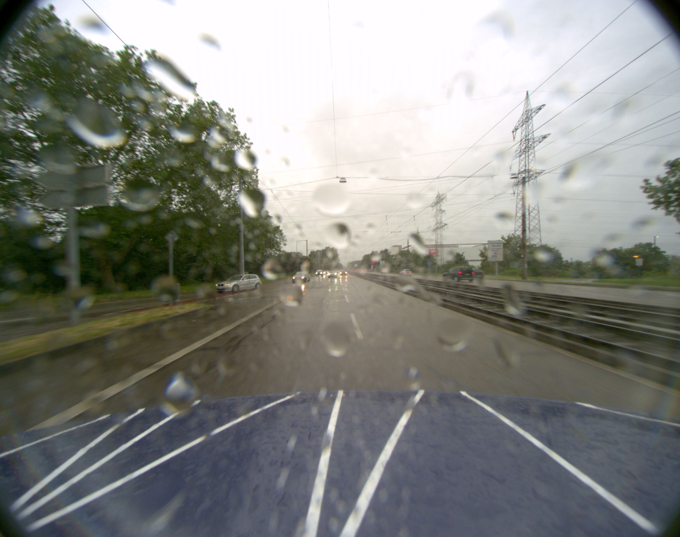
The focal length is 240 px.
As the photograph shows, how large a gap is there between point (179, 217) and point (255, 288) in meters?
9.08

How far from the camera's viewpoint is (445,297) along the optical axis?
1370 centimetres

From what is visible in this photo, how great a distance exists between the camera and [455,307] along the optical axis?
400 inches

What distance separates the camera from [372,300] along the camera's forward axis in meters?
12.2

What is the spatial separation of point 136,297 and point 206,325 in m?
13.2

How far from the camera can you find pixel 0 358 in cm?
456

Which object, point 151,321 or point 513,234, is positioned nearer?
point 151,321

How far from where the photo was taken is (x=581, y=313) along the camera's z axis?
889 cm

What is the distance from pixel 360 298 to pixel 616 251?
5684 cm

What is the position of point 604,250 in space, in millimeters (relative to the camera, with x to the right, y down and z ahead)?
(48151, -3708, 43720)

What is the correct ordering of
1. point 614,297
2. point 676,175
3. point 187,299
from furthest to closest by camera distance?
1. point 676,175
2. point 187,299
3. point 614,297

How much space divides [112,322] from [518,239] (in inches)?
2403

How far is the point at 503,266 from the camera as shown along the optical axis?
4455 cm

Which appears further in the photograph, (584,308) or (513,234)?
(513,234)

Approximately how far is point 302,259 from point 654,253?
2494 inches

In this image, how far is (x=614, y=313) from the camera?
822 centimetres

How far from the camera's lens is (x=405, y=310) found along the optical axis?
29.7ft

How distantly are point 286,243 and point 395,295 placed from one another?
101 ft

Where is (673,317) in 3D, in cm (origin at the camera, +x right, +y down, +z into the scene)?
(1020, 142, 734)

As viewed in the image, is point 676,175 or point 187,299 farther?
point 676,175

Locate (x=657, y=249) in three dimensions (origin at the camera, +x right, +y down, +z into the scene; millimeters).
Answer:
(54439, -3672, 41102)

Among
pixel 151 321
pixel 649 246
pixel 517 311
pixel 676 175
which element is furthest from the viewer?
pixel 649 246

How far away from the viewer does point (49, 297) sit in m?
15.2
